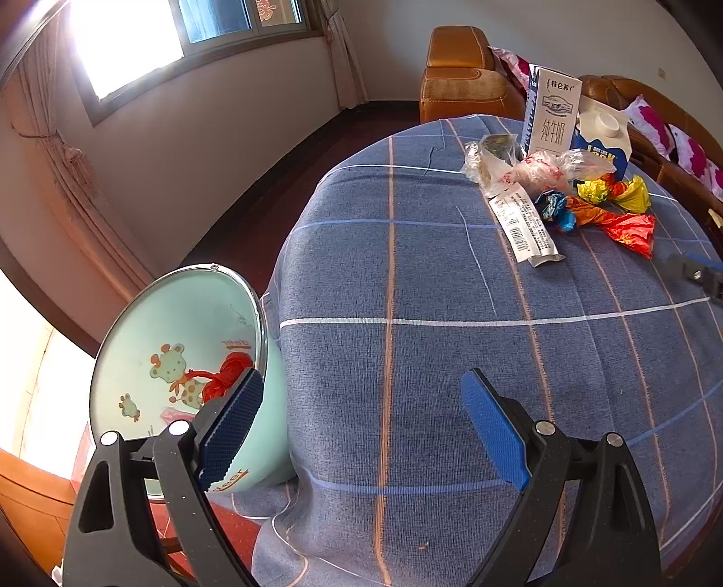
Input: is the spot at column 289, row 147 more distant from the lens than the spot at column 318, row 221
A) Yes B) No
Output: A
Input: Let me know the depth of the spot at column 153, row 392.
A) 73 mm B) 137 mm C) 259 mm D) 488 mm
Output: C
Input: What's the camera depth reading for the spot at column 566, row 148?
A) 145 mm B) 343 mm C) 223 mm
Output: C
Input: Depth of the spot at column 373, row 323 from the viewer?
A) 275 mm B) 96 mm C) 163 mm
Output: C
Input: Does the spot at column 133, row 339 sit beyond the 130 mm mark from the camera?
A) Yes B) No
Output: A
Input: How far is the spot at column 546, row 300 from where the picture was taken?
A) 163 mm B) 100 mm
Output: A
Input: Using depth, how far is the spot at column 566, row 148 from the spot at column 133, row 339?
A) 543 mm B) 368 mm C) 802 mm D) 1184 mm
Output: A
